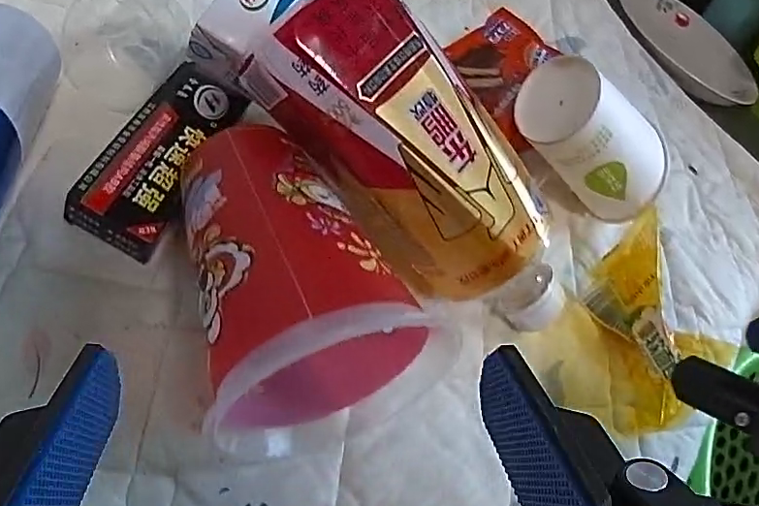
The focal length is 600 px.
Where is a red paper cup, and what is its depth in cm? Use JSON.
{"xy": [298, 269], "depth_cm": 18.1}
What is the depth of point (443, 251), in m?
0.236
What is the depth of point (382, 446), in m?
0.226
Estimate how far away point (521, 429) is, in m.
0.093
